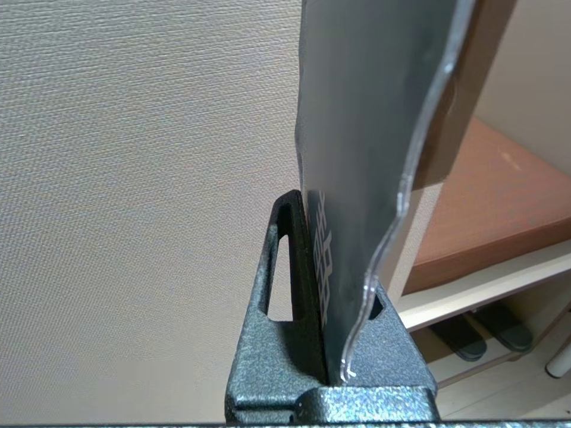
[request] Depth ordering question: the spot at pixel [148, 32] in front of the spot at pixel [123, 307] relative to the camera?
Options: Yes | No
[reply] Yes
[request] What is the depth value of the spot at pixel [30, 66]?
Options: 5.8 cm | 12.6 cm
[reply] 12.6 cm
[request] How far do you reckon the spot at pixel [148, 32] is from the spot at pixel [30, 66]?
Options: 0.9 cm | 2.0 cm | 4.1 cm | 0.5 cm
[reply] 4.1 cm
